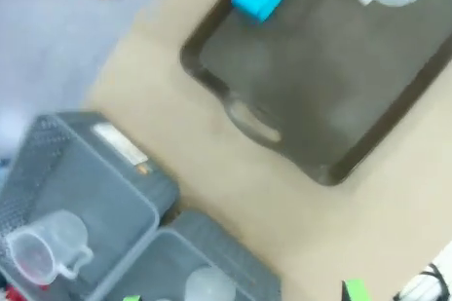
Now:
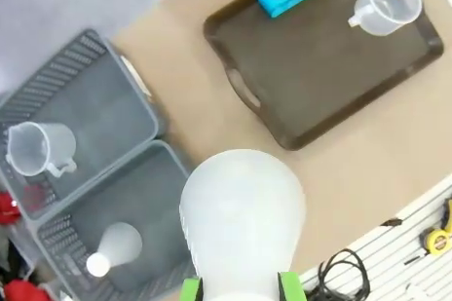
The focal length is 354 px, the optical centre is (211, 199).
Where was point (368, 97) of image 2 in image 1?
[412, 93]
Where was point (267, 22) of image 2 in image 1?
[257, 29]
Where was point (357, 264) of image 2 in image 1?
[432, 272]
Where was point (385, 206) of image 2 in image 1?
out of view
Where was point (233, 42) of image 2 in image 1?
[223, 66]
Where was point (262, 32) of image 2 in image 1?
[256, 43]
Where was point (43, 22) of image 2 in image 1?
[39, 68]
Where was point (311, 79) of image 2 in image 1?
[334, 87]
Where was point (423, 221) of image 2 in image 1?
out of view
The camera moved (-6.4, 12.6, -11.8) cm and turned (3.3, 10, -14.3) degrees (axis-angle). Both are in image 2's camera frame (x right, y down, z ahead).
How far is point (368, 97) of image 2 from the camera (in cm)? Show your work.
Same point in image 1: (412, 93)
Lens distortion: too large to triangulate
Estimated depth ~ 57.6 cm
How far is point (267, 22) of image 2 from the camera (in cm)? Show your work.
Same point in image 1: (257, 29)
Lens distortion: too large to triangulate
Estimated depth ~ 58.7 cm
